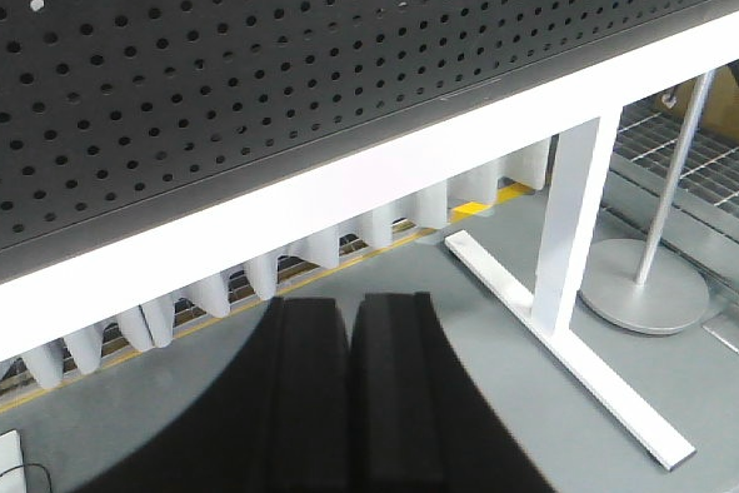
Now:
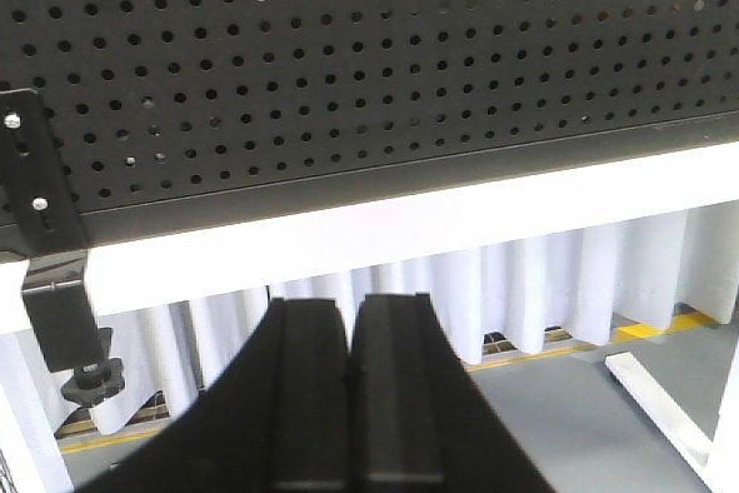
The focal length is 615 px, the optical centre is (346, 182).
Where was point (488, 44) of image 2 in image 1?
[276, 55]
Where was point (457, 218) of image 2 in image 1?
[274, 216]
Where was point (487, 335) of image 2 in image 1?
[342, 238]
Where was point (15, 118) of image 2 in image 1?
out of view
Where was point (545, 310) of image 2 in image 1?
[391, 208]
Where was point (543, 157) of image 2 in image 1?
[347, 143]
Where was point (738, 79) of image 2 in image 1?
[508, 45]
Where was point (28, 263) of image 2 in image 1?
out of view
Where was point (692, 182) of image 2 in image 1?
[477, 142]
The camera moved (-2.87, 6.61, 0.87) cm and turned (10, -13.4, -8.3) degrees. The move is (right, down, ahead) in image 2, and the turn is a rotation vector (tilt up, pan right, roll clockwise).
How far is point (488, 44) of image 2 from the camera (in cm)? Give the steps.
In image 1: (276, 55)
Lens distortion: small
Corrected for the turn = (276, 55) rotated by (-10, 13.4, 8.3) degrees = (431, 166)
Disparity in y = 166 - 44 = 122 px
Pixels from centre = 166 - 182 = -16 px
Depth = (focal length · move down - pixels from centre · move ahead) / disparity = (615 · 6.61 - (-16) · 0.87) / 122 = (4065.15 - (-13.92)) / 122 = 4079.07 / 122 = 33.4 cm
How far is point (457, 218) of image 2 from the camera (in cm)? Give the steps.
In image 1: (274, 216)
Lens distortion: small
Corrected for the turn = (274, 216) rotated by (-10, 13.4, 8.3) degrees = (406, 325)
Disparity in y = 325 - 218 = 107 px
Pixels from centre = 325 - 182 = 143 px
Depth = (focal length · move down - pixels from centre · move ahead) / disparity = (615 · 6.61 - 143 · 0.87) / 107 = (4065.15 - 124.41) / 107 = 3940.74 / 107 = 36.8 cm
